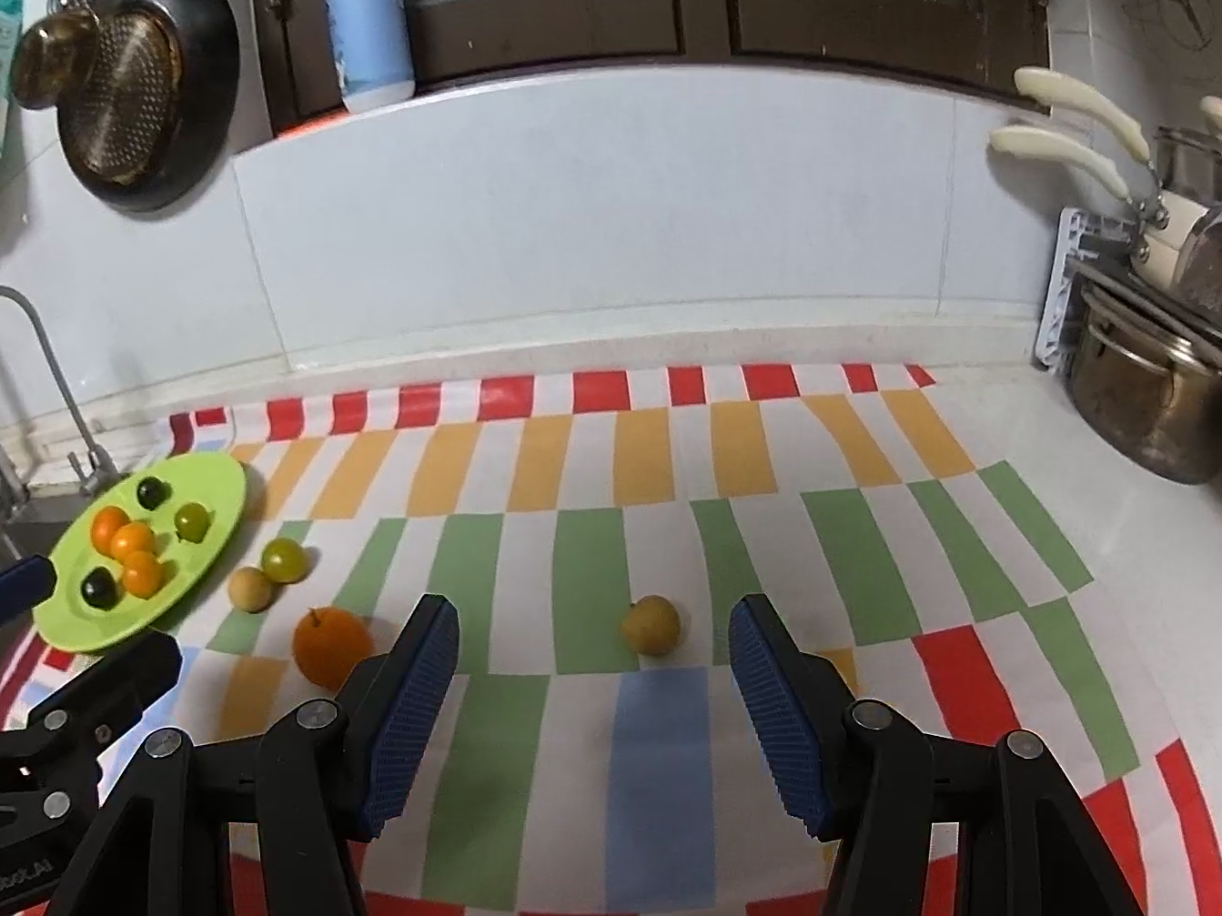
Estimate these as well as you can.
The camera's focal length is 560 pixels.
- Is the orange at (329, 643) farther from the left or right edge of the photo?
- Right.
- Moving the lime-green plate at (208, 478) the greatest distance sideways to touch a side border, which border, left or right, would it touch?
- Right.
- Pushing the small brownish-yellow round fruit at (653, 622) over toward the orange at (329, 643): left or right, camera view?
- Left.
